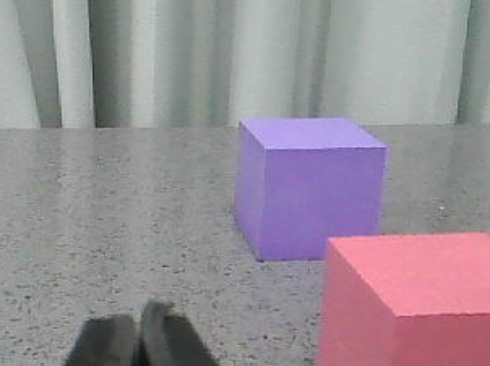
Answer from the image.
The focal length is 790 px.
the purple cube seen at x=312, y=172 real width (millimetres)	79
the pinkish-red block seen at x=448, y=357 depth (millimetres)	234
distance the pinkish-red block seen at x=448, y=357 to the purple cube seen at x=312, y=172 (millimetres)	166
